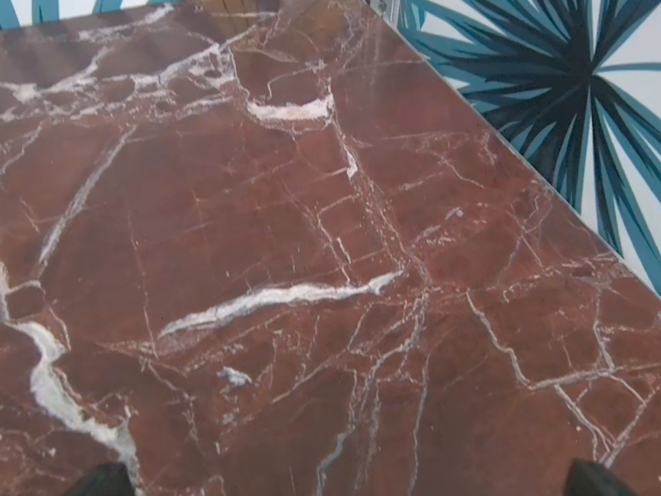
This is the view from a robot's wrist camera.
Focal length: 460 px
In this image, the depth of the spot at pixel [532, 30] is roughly 34 cm.
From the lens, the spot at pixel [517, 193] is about 30 cm away.
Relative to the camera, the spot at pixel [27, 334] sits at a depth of 23 cm.
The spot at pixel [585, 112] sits 32 cm from the camera.
